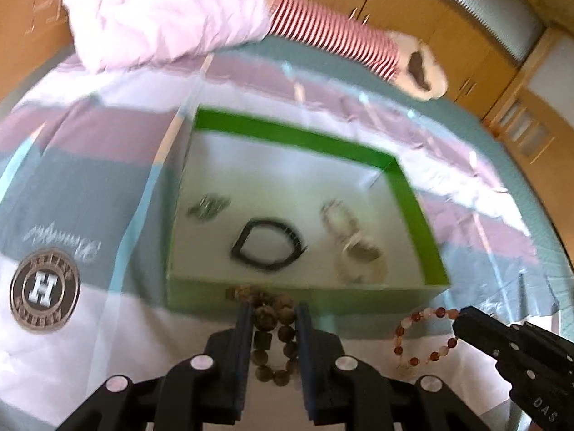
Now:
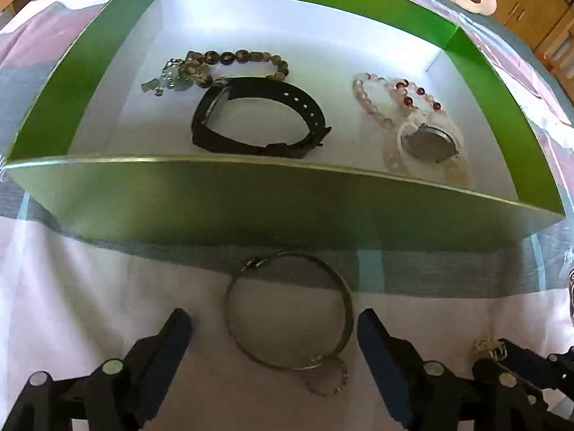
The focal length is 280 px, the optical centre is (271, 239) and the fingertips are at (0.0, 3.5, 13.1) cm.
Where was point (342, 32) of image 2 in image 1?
[314, 165]
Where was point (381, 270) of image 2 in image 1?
[334, 326]
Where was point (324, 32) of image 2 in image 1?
[301, 166]
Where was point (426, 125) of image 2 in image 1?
[360, 243]
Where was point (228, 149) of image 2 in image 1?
[252, 265]
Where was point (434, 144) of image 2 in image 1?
[365, 252]
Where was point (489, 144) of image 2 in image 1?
[405, 242]
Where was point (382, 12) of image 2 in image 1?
[340, 151]
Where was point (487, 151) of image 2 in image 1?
[404, 247]
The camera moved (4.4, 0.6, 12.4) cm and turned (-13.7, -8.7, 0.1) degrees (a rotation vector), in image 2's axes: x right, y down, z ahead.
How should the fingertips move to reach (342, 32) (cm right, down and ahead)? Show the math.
In image 1: (314, 165)
Lens distortion: too large to triangulate
Depth by eye ~ 19.7 cm
Right of the camera ~ 6.5 cm
Down from the camera ~ -18.7 cm
From the fingertips = (right, down, depth) - fingertips = (6.5, -18.7, 19.7) - (0.0, 3.5, 13.1) = (6.5, -22.2, 6.6) cm
Between the fingers? no
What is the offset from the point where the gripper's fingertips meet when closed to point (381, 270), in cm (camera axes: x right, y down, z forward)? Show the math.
In image 1: (334, 326)
Lens distortion: too large to triangulate
Depth by eye ~ 14.5 cm
Right of the camera ~ 6.0 cm
Down from the camera ~ 1.7 cm
From the fingertips = (right, down, depth) - fingertips = (6.0, 1.7, 14.5) - (0.0, 3.5, 13.1) = (6.0, -1.8, 1.4) cm
Between the fingers? no
